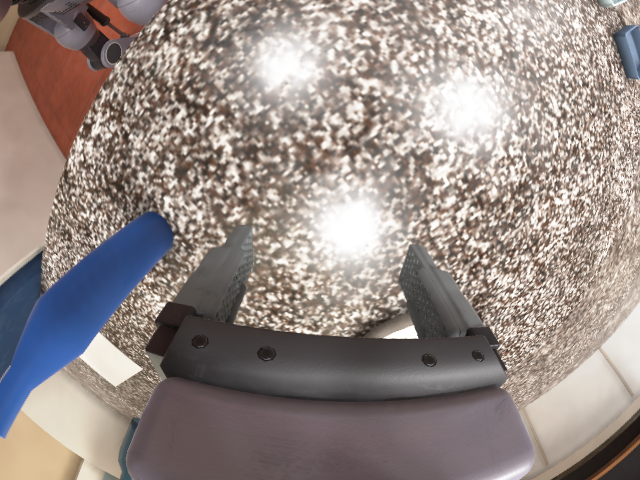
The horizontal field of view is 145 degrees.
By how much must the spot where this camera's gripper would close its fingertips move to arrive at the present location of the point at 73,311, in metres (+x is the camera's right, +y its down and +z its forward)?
(-0.194, 0.045, -0.032)

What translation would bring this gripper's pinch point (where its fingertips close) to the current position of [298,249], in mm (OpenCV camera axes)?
(-31, 2, 134)

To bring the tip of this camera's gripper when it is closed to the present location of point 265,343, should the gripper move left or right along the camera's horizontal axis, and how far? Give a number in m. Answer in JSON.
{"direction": "left", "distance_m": 0.020}

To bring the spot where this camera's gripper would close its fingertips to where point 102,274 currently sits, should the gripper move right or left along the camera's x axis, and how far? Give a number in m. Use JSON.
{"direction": "left", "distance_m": 0.196}

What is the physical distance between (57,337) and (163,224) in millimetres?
185

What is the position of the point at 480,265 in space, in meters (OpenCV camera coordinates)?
(0.222, 0.035, 0.299)

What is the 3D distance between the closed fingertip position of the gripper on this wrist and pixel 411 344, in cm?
9.3

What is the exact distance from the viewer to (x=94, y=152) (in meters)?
0.224

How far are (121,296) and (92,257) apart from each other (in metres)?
0.046

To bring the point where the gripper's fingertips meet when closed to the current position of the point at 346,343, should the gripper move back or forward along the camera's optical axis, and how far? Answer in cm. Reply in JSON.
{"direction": "back", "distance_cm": 9.0}

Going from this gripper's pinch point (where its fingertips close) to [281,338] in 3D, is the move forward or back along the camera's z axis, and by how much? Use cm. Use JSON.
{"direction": "back", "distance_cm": 9.1}

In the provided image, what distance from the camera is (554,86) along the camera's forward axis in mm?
180

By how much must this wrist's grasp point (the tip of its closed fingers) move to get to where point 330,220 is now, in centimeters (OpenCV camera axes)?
(0.5, -3.0, 11.8)

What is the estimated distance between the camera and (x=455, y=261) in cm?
29.5

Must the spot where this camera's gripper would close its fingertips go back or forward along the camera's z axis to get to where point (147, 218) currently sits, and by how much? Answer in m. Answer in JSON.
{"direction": "forward", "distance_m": 0.095}

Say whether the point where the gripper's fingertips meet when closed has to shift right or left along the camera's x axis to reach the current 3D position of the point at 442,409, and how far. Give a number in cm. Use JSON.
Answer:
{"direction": "right", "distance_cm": 2.2}

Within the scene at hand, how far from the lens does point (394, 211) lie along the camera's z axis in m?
0.266

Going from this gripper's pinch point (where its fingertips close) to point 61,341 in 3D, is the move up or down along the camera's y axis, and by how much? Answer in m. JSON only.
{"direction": "down", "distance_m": 0.065}

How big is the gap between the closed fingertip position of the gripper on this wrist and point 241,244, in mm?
55

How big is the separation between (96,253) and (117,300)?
0.049 metres
